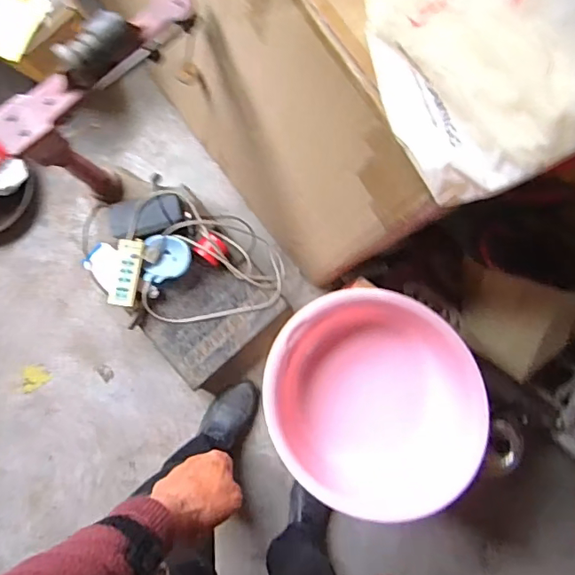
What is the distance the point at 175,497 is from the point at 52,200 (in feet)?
3.247

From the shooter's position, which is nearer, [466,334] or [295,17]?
[295,17]

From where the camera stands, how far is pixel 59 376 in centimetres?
129.2

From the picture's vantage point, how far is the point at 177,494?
51.4 cm

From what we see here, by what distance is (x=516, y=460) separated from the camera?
1203 mm

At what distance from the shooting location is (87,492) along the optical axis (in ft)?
4.262

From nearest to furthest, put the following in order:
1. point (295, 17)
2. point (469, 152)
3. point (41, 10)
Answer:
1. point (469, 152)
2. point (295, 17)
3. point (41, 10)

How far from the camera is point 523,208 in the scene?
3.685ft

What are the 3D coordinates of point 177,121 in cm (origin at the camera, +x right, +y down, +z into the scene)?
(-29.7, -45.1, 129.4)

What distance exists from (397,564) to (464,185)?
1067 millimetres

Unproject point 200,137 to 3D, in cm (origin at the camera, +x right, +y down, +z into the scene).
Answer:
(-22.4, -39.4, 125.4)

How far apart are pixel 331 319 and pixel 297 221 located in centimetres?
24.4

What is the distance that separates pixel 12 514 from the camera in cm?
127.1

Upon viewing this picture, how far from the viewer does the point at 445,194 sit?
21.25 inches

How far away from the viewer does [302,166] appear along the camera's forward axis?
87.8 centimetres

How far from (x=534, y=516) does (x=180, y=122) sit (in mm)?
1341

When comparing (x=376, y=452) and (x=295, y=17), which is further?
(x=376, y=452)

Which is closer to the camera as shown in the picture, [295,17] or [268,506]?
[295,17]

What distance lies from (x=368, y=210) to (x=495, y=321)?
53.0cm

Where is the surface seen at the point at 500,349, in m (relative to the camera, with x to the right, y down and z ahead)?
(0.480, 0.131, 1.148)

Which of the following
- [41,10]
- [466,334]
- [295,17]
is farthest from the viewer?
[466,334]

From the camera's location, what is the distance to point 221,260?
1.156 meters

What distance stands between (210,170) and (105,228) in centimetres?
30.6
